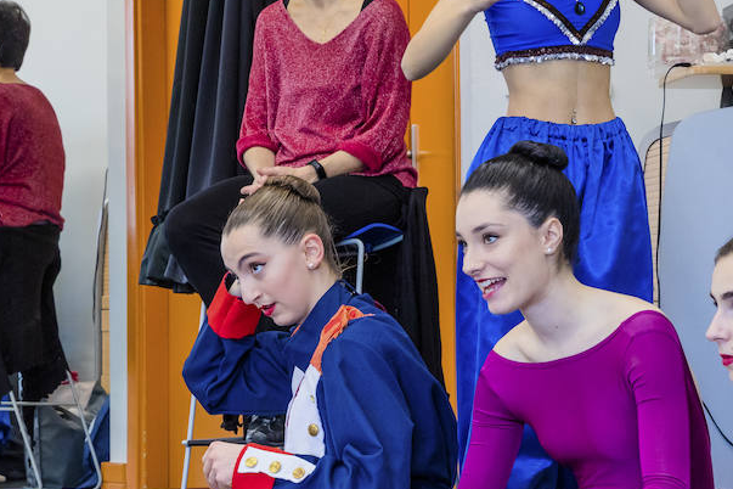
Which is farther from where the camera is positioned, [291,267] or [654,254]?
[654,254]

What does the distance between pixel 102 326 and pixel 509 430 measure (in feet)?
8.47

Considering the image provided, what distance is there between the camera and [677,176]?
12.4 feet

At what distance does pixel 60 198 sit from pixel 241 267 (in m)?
2.30

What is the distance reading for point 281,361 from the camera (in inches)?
127

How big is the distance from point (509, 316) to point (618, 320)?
71 centimetres

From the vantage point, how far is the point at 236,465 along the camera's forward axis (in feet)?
8.27

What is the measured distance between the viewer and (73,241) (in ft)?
16.1

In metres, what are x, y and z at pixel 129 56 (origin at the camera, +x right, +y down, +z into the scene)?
(-0.70, -0.56, 4.99)

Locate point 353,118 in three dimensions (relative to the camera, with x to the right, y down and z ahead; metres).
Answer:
(-0.03, -0.29, 3.88)

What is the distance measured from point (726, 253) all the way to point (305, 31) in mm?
2016

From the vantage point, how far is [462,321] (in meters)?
3.32

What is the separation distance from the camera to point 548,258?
2.52 metres

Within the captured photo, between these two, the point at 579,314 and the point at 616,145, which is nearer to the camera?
the point at 579,314

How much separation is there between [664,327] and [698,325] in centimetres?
131

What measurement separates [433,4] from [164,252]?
48.6 inches

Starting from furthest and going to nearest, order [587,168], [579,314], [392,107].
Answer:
[392,107], [587,168], [579,314]

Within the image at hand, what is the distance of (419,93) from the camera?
4787 millimetres

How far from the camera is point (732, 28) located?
399 cm

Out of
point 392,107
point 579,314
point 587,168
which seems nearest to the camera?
point 579,314

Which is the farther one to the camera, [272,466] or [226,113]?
[226,113]

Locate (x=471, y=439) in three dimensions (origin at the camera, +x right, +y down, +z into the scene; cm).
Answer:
(16, 30, 251)

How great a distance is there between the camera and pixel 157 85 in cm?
503
